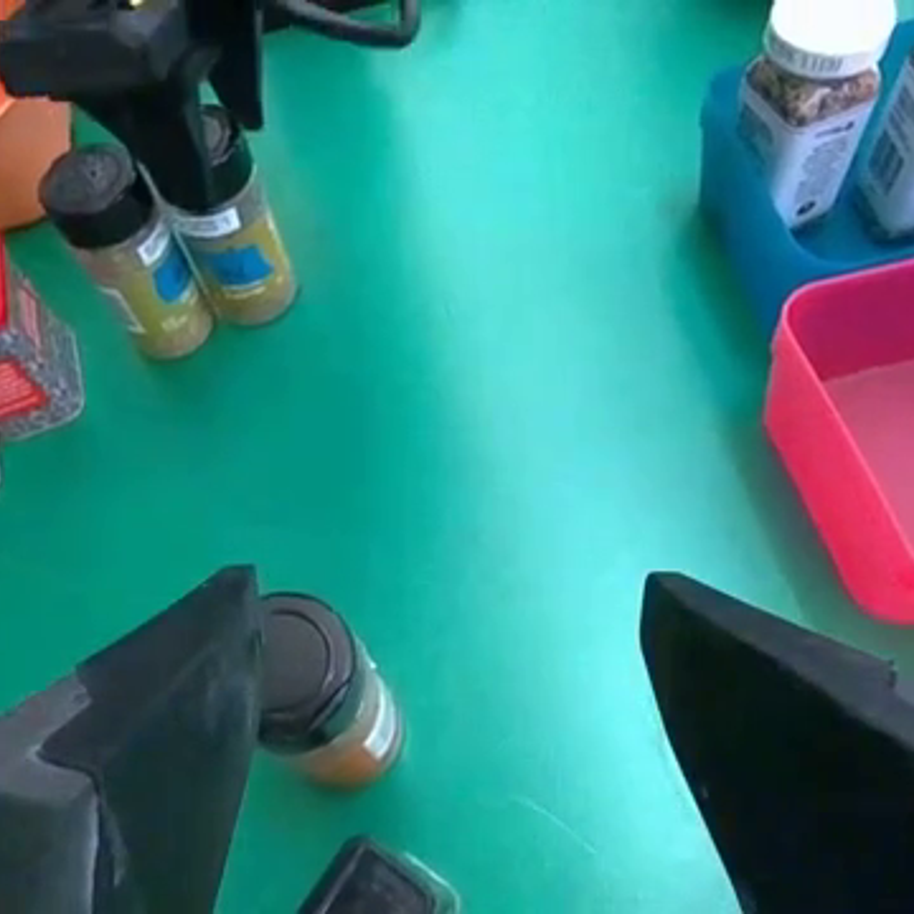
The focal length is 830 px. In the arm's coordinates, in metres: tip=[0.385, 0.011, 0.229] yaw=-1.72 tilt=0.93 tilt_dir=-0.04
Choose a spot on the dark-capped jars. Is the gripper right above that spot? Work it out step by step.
Dark-capped jars: pixel (168, 250)
Spot straight below the gripper: (507, 844)
Offset right in the image ≈ -0.133 m
Offset up in the image ≈ 0.244 m
Image right, in the arm's axes = (cos(yaw), sin(yaw)) = (cos(-1.72), sin(-1.72)) = (-0.149, -0.989)
Image up, in the arm's axes = (-sin(yaw), cos(yaw)) = (0.989, -0.149)
Move = offset right * image right + offset up * image up = -0.133 * (-0.149, -0.989) + 0.244 * (0.989, -0.149) = (0.261, 0.095) m
Target = tip + move = (0.385, 0.011) + (0.261, 0.095) = (0.646, 0.106) m
Distance to move = sqrt(0.261^2 + 0.095^2) = 0.278 m
Lined up (within 0.02 m)? 0.278 >= 0.02, so no
